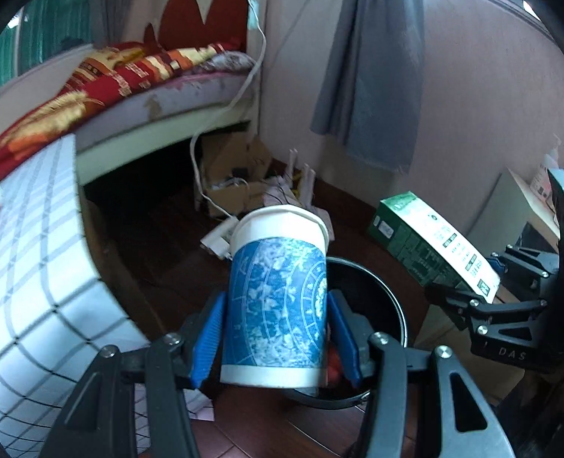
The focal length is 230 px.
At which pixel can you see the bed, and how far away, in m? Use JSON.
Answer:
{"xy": [150, 79], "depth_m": 0.472}

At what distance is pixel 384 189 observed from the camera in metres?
0.73

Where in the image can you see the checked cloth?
[31,280]

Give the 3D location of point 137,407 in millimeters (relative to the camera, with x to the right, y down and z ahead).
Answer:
(-159, 198, 155)

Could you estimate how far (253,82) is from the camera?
77.7cm

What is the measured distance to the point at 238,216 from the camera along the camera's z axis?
2.593 ft

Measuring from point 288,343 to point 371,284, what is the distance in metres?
0.31

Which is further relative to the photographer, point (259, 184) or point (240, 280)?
point (259, 184)

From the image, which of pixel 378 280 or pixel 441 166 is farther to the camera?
pixel 441 166

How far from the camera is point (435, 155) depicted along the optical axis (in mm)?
543

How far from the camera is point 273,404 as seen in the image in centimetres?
38.0

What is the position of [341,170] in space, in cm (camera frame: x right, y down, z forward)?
(22.1, -21.9, 80.9)

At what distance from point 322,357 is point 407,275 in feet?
2.33

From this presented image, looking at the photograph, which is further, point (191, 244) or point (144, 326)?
point (191, 244)

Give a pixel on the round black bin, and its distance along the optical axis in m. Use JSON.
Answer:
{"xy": [390, 311], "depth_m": 0.320}

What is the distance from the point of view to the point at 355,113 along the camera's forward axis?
49.3 centimetres

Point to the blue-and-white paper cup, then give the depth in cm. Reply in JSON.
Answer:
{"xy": [278, 299], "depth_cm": 9.0}

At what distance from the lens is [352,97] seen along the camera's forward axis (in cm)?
49.1

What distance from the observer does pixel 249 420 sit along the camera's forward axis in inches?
13.70

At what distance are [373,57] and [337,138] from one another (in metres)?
0.26

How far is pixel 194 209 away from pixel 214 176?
0.19 metres
